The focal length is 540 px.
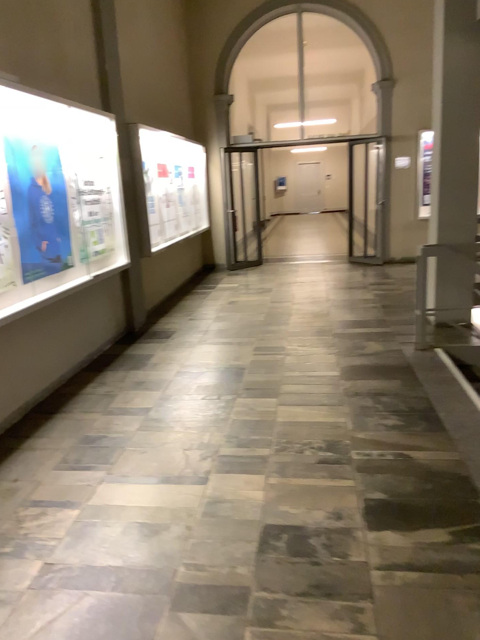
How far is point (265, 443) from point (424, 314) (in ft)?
8.17

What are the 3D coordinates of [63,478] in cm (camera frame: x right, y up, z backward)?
(-95, -85, -289)

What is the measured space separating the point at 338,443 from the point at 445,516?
814 mm

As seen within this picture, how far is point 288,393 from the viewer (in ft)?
12.8

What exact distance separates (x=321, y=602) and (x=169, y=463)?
4.12 feet

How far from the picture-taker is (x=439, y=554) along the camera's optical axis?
2181 mm

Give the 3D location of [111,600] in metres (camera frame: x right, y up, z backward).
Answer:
(-0.48, -1.05, -2.02)

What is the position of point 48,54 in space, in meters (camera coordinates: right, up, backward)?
(-1.54, 2.13, -4.28)

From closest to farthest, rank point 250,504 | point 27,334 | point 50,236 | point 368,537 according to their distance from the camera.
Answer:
point 368,537 < point 250,504 < point 27,334 < point 50,236

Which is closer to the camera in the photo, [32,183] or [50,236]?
[32,183]

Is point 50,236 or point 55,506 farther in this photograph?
point 50,236

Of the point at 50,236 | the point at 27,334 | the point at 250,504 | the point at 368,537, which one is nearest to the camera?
the point at 368,537

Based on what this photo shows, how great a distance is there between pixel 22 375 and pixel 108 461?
3.87 ft

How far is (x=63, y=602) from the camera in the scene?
2.02 m

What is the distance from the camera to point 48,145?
4.12m

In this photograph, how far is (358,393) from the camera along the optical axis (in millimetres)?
3855

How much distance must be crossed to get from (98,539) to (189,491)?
0.51 meters

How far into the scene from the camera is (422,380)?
13.2 feet

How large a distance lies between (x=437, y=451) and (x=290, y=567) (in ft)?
4.14

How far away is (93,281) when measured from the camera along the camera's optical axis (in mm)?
4899

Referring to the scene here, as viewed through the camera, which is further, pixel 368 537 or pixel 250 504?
pixel 250 504

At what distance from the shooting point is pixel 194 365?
4.61 m

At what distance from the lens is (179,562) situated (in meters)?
2.20
